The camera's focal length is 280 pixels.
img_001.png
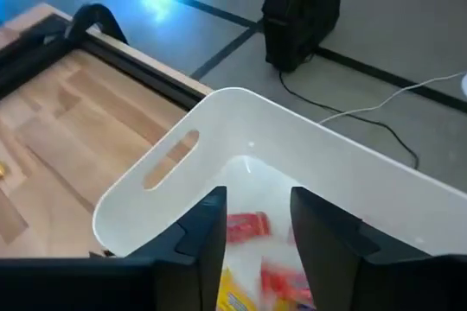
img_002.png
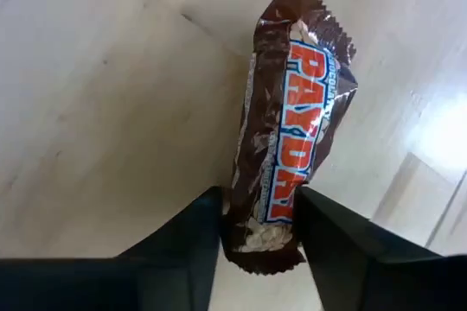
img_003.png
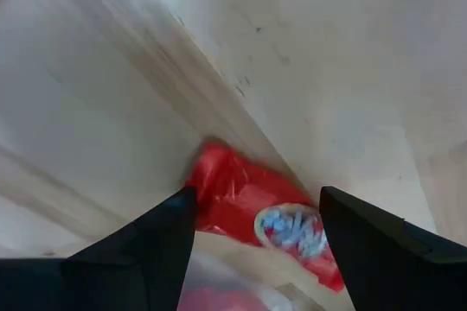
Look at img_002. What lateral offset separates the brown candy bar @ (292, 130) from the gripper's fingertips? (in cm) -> 0.4 right
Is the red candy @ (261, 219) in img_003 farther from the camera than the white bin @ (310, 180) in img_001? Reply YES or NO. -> NO
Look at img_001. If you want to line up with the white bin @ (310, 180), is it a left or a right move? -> right
